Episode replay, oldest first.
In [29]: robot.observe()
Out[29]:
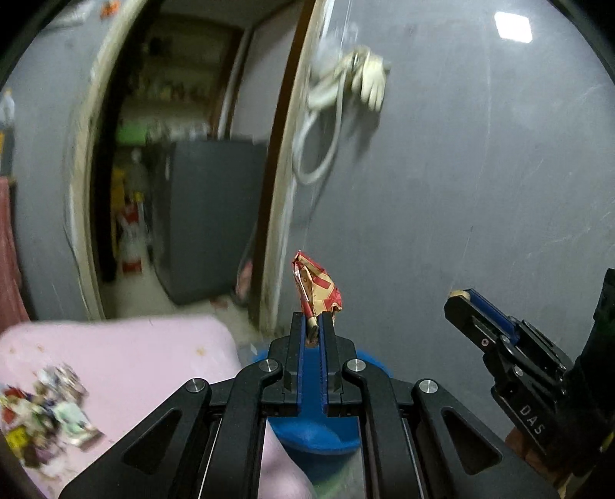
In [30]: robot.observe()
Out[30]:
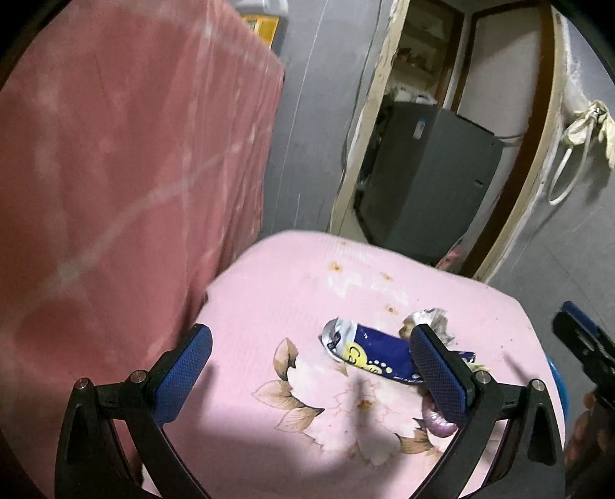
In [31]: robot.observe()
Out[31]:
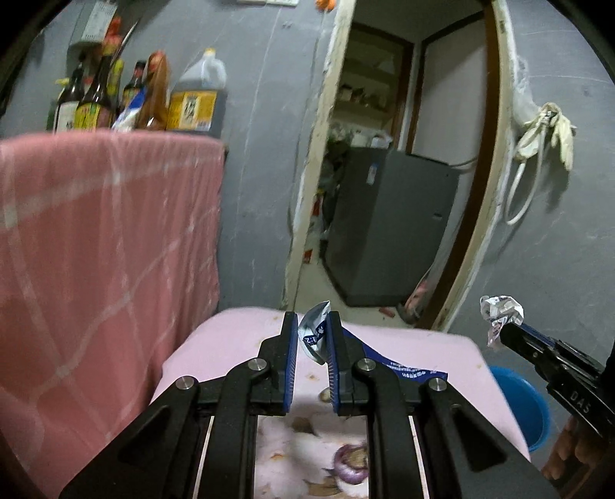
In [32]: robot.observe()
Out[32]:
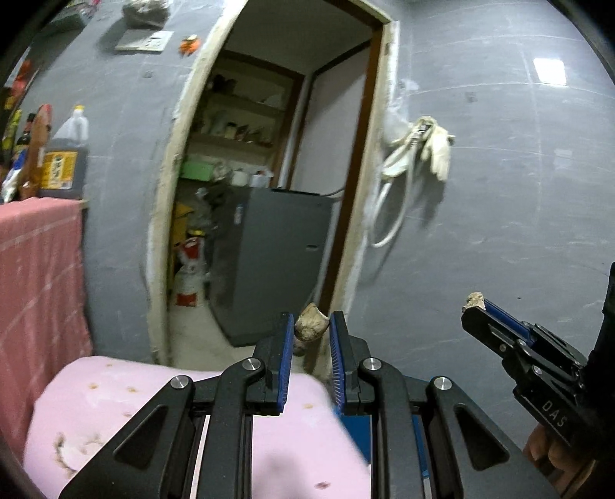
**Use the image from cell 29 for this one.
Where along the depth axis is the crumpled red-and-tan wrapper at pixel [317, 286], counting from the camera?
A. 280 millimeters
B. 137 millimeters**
B. 137 millimeters

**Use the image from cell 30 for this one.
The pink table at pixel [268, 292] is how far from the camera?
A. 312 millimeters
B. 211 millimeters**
B. 211 millimeters

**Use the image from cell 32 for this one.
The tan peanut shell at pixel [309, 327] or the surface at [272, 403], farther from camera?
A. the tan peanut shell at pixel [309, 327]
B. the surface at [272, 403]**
A. the tan peanut shell at pixel [309, 327]

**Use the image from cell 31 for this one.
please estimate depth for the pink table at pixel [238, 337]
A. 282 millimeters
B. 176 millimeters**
A. 282 millimeters

